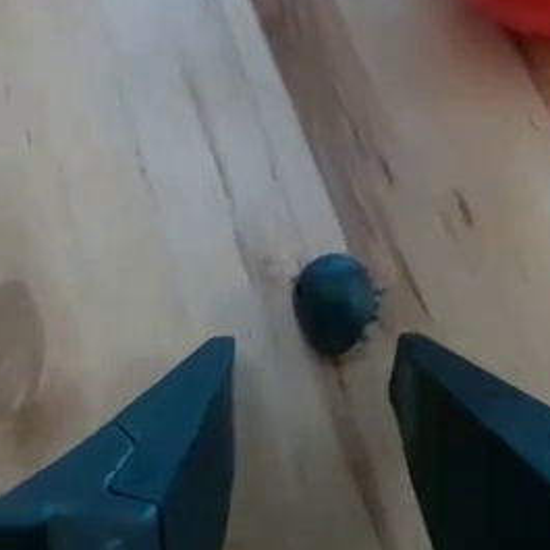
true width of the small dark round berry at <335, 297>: 1.4 centimeters
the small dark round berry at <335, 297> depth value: 11.3 centimeters
